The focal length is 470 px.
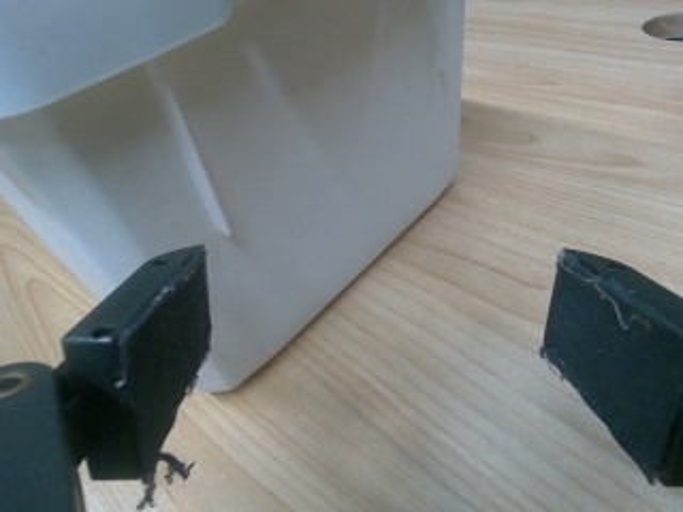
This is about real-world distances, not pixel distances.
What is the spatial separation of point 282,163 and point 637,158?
7.14 inches

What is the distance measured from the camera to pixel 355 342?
6.87 inches

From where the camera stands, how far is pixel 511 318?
171mm

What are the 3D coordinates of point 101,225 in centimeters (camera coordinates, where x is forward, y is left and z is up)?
(10.7, 5.6, 0.7)

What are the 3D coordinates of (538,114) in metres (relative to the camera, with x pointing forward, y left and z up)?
(0.265, -0.112, 0.081)

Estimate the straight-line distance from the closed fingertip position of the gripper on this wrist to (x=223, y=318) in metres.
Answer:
0.055

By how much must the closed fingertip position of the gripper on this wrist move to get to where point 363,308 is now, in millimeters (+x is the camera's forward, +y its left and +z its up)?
(73, -2, -14)

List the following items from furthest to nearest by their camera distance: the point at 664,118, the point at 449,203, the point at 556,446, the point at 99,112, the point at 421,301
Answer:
the point at 664,118, the point at 449,203, the point at 421,301, the point at 556,446, the point at 99,112

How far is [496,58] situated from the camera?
0.324 m

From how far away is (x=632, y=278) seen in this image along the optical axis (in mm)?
80

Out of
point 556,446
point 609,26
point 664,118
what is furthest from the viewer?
point 609,26

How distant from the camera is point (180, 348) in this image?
0.268 feet

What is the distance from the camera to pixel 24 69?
7.6cm

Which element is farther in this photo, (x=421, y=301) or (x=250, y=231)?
(x=421, y=301)

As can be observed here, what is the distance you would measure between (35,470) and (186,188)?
0.079 m

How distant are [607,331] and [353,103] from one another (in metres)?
0.102

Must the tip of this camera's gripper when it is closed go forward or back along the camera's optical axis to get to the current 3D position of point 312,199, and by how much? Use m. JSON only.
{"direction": "forward", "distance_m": 0.040}

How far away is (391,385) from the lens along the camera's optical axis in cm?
16.0

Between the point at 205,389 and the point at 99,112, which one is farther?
the point at 205,389

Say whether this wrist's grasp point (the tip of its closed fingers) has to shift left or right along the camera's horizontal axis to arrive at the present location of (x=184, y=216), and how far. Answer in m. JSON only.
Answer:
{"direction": "left", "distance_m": 0.047}

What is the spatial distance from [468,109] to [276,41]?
190mm

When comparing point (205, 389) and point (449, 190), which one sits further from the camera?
point (449, 190)

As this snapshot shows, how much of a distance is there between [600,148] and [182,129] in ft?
0.693

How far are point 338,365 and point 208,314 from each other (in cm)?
8.3

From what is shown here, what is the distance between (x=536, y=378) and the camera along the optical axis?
6.02 inches

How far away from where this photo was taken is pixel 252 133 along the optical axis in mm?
124

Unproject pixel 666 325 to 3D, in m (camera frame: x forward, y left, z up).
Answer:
(0.067, -0.047, -0.010)
